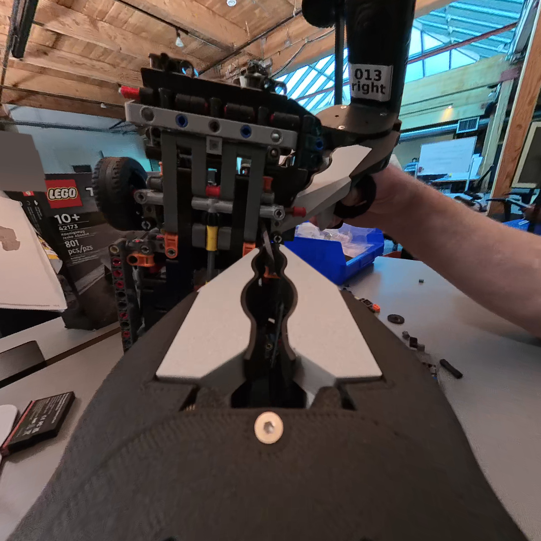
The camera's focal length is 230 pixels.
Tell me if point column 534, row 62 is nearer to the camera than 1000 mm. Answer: No.
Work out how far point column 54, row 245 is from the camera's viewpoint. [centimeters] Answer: 34.9 cm.
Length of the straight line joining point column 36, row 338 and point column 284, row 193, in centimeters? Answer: 52.0 cm.
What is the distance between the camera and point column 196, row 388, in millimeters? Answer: 61 mm.
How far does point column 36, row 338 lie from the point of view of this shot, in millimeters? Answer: 400 mm.
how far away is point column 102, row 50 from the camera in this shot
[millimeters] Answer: 3878 mm.
